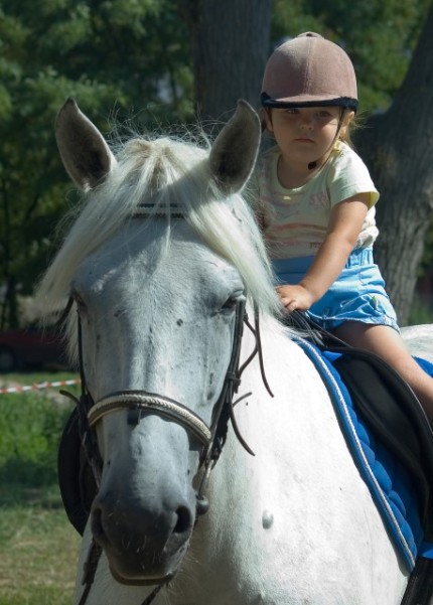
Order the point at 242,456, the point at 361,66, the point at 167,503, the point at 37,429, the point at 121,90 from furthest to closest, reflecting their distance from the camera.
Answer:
the point at 361,66 → the point at 121,90 → the point at 37,429 → the point at 242,456 → the point at 167,503

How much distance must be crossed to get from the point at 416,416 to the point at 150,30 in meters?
35.4

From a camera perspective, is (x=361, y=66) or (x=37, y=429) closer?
(x=37, y=429)

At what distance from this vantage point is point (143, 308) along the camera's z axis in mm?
4579

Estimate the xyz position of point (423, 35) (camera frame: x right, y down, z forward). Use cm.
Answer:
(149, -192, 1507)

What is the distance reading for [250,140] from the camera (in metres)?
4.96

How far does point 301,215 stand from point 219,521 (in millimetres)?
1715

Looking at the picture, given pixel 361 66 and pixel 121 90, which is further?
pixel 361 66

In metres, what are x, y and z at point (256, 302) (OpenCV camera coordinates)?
(0.10, 0.00, 5.14)

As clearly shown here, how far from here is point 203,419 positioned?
15.1ft

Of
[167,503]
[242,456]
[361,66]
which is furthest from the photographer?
[361,66]

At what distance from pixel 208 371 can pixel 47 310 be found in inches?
30.1

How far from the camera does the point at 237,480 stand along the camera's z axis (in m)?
5.12

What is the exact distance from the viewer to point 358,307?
259 inches

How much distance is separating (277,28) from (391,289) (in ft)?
86.0

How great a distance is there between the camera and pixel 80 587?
5.56 meters

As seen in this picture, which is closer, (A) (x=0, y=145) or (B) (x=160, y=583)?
(B) (x=160, y=583)

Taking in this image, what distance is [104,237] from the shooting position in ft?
16.3

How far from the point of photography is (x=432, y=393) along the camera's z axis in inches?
250

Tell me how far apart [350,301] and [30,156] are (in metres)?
39.8

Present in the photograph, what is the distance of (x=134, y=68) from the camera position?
4120 centimetres

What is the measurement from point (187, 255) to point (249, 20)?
969cm

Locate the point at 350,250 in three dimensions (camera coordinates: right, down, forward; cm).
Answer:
(40, -15, 616)
